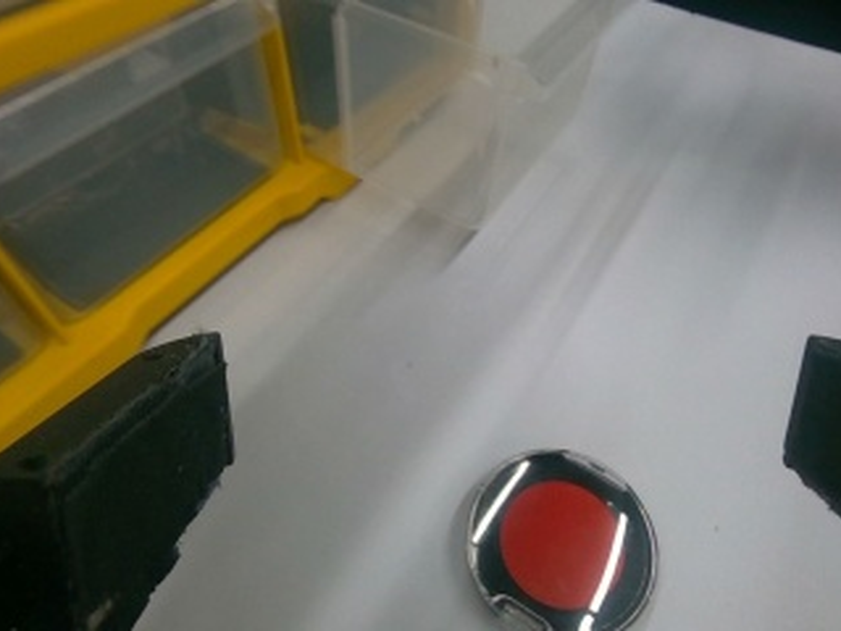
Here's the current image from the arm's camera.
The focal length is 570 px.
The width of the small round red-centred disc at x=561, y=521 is 3.5 centimeters.
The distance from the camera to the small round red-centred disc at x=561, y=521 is 18.9 centimeters.
